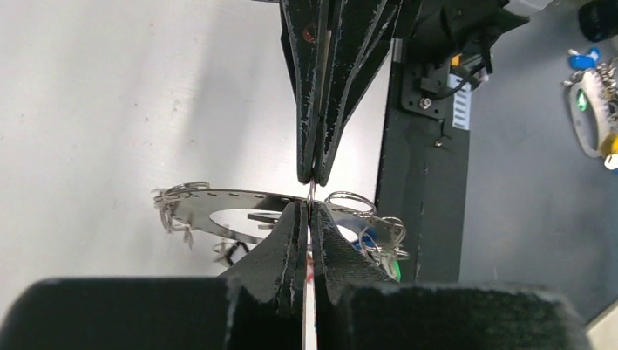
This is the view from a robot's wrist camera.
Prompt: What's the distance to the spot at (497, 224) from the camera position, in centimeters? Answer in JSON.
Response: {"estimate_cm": 50.8}

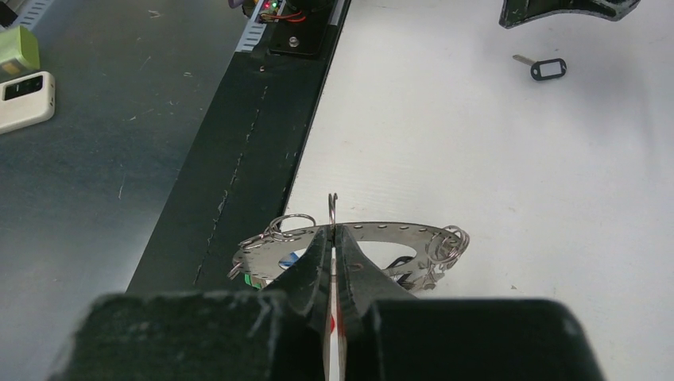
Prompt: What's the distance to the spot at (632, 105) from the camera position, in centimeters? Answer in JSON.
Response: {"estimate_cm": 38.1}

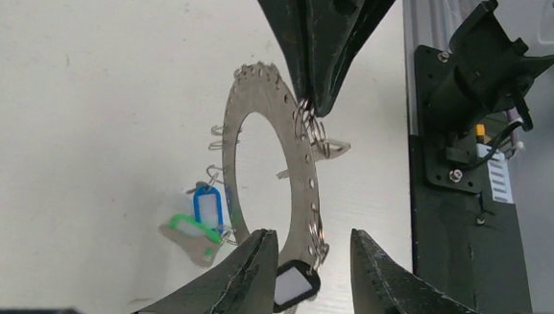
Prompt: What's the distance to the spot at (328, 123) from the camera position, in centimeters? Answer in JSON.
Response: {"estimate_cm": 43.7}

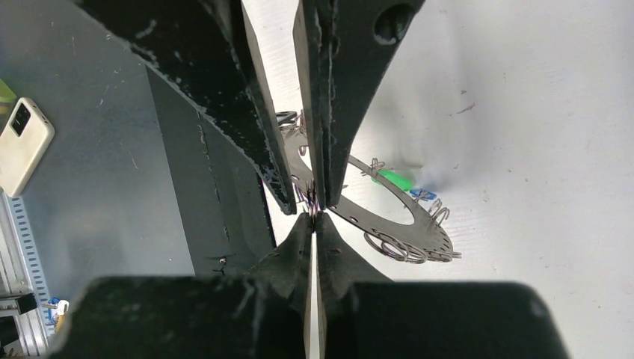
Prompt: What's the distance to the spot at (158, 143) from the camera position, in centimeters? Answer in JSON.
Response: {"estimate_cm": 43.4}

